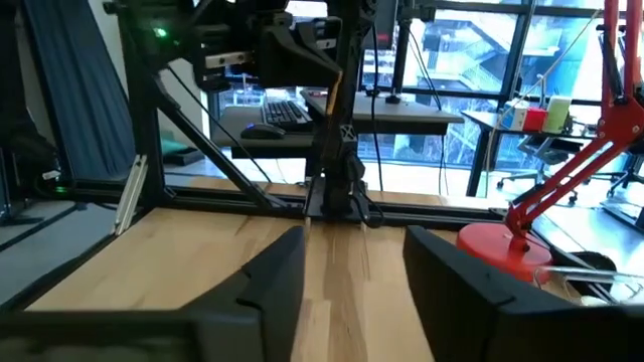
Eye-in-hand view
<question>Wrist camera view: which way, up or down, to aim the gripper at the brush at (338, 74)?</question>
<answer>up</answer>
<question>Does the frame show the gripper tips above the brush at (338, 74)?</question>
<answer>no</answer>
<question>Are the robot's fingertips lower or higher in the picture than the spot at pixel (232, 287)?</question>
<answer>higher</answer>
